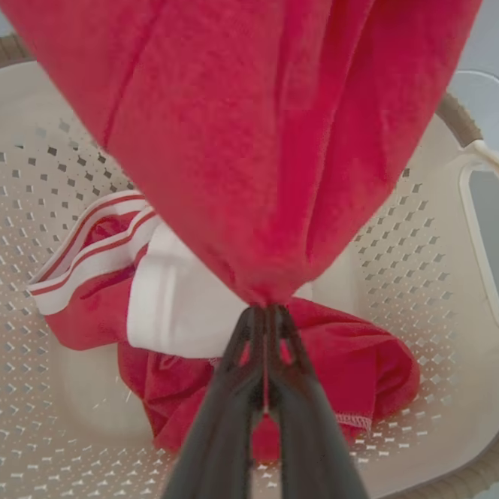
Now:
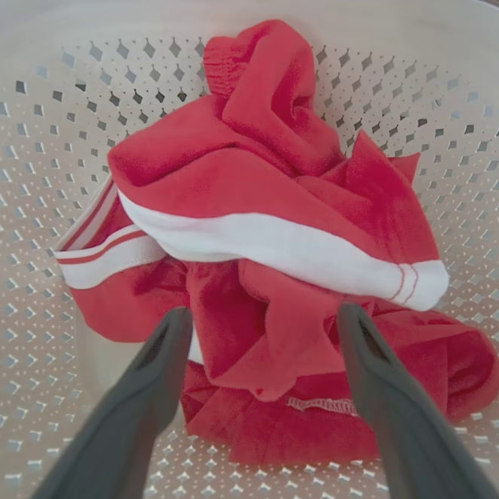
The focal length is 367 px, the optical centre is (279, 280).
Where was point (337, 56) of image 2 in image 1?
hidden
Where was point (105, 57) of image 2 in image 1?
[72, 129]
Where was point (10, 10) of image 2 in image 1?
out of view
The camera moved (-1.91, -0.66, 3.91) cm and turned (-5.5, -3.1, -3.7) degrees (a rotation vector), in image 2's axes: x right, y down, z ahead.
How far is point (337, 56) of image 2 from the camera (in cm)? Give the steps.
Match in image 1: hidden, so can't triangulate
Estimated depth ≈ 20.2 cm
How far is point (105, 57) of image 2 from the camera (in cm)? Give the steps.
Match in image 1: (72, 129)
Lens distortion: too large to triangulate
Estimated depth ≈ 19.2 cm
